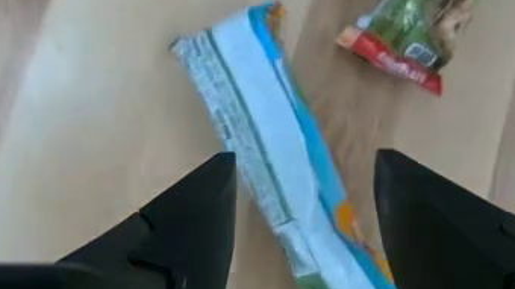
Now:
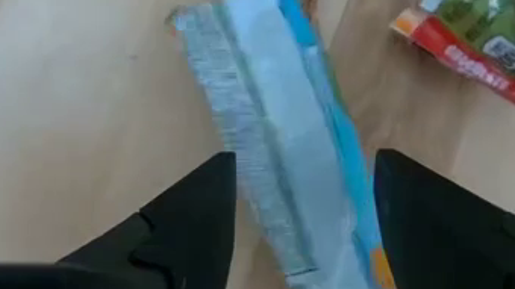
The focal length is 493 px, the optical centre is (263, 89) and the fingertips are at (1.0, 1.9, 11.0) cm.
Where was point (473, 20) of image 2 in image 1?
[394, 32]
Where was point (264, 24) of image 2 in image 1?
[242, 45]
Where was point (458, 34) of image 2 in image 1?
[386, 43]
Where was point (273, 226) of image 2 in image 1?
[260, 191]
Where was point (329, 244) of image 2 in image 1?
[302, 200]
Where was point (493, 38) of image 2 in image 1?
[410, 44]
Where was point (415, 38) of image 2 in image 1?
[354, 49]
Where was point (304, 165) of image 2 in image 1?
[279, 146]
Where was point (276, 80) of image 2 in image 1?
[254, 86]
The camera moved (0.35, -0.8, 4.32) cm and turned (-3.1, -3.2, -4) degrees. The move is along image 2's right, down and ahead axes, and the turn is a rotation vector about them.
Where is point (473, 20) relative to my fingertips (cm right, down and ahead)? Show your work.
Same point in image 1: (394, 32)
Lens distortion: small
Without the rotation = (394, 32) rotated by (3.1, 3.2, 4) degrees = (430, 14)
Shift in x = 430 − 473 = -43 px
Pixels from centre = 430 − 263 = 167 px
Depth = (focal length × move right − pixels from centre × move ahead) ÷ shift = (493 × 0.35 − 167 × 4.32) ÷ (-43) = (172.55 − 721.44) ÷ (-43) = -548.89 ÷ (-43) = 12.8 cm
Right of the camera = (x − centre x) × depth ÷ focal length = (473 − 263) × 12.8 ÷ 493 = 5.5 cm
Down from the camera = (y − centre y) × depth ÷ focal length = (20 − 89) × 12.8 ÷ 493 = -1.8 cm
Offset = (right, down, depth) − fingertips = (5.5, -1.8, 12.8) − (1.0, 1.9, 11.0) = (4.5, -3.7, 1.8) cm
Between the fingers? no
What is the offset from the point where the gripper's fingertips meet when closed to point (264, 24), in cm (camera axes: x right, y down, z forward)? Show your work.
Same point in image 1: (242, 45)
Lens distortion: small
Without the rotation = (242, 45) rotated by (3.1, 3.2, 4) degrees = (274, 18)
Shift in x = 274 − 264 = 10 px
Pixels from centre = 274 − 263 = 11 px
Depth = (focal length × move right − pixels from centre × move ahead) ÷ shift = (493 × 0.35 − 11 × 4.32) ÷ 10 = (172.55 − 47.52) ÷ 10 = 125.03 ÷ 10 = 12.5 cm
Right of the camera = (x − centre x) × depth ÷ focal length = (264 − 263) × 12.5 ÷ 493 = 0.0 cm
Down from the camera = (y − centre y) × depth ÷ focal length = (24 − 89) × 12.5 ÷ 493 = -1.6 cm
Offset = (right, down, depth) − fingertips = (0.0, -1.6, 12.5) − (1.0, 1.9, 11.0) = (-1.0, -3.5, 1.5) cm
Between the fingers? no
